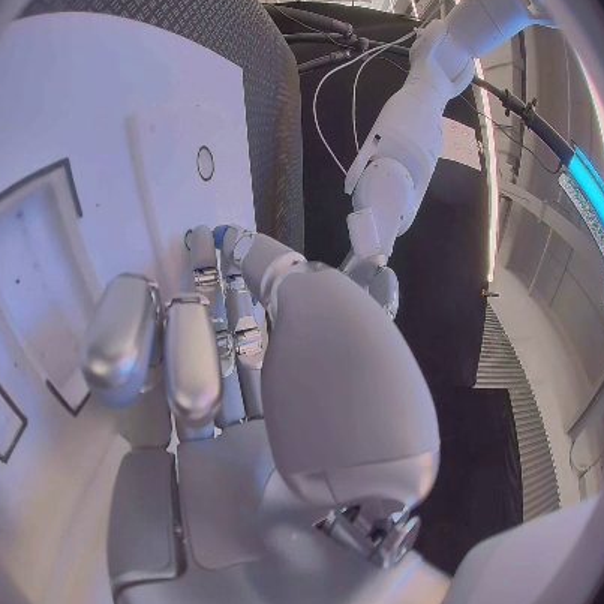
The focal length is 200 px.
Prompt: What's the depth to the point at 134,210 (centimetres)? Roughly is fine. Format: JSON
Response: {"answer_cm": 8}

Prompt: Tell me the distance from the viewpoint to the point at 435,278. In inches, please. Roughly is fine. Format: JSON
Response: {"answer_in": 34}

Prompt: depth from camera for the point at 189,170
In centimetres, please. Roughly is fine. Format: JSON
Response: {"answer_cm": 11}

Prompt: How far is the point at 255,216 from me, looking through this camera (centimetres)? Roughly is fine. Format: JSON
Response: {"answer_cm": 25}

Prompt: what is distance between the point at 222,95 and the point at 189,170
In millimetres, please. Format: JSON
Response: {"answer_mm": 82}

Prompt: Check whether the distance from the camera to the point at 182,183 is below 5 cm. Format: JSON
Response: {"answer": false}

